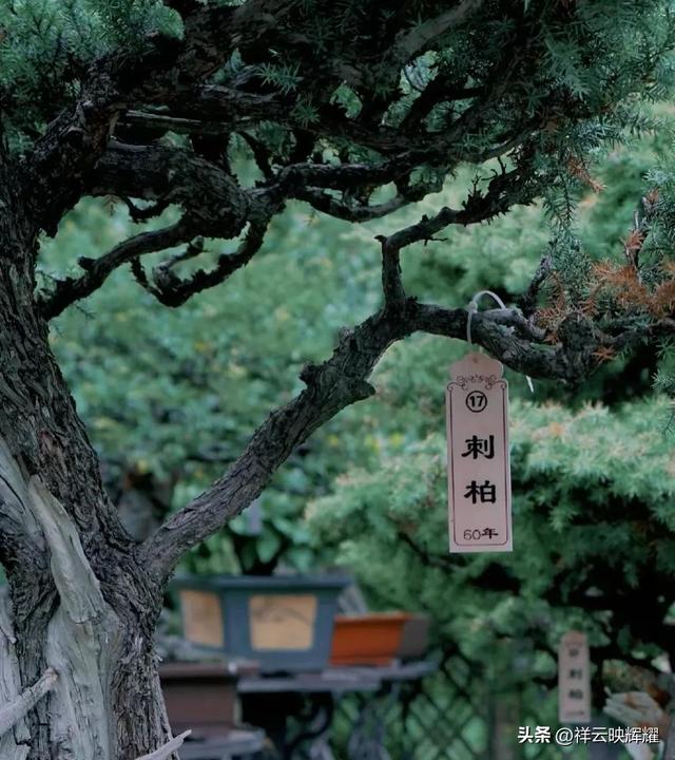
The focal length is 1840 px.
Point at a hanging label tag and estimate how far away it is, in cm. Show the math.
Pixel: (479, 456)
Edge pixels: (475, 355), (481, 551)
Size in the image = sqrt((481 - 475)^2 + (551 - 355)^2) = 196 px
Real size ≈ 12.8 cm
Distance from the camera = focal length * real size / size in the image = 1840 * 12.8 / 196 = 120.2 cm
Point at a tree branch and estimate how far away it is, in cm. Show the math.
Pixel: (348, 391)
Edge pixels: (139, 549), (582, 324)
Size in the image = sqrt((582 - 139)^2 + (549 - 324)^2) = 497 px
Real size ≈ 30.7 cm
Distance from the camera = focal length * real size / size in the image = 1840 * 30.7 / 497 = 113.7 cm
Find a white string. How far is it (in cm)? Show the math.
Pixel: (470, 317)
Edge pixels: (473, 298), (531, 392)
Size in the image = sqrt((531 - 473)^2 + (392 - 298)^2) = 110 px
Real size ≈ 6.9 cm
Distance from the camera = focal length * real size / size in the image = 1840 * 6.9 / 110 = 115.4 cm
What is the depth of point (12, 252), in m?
1.067
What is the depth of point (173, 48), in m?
1.024
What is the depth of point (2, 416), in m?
1.054
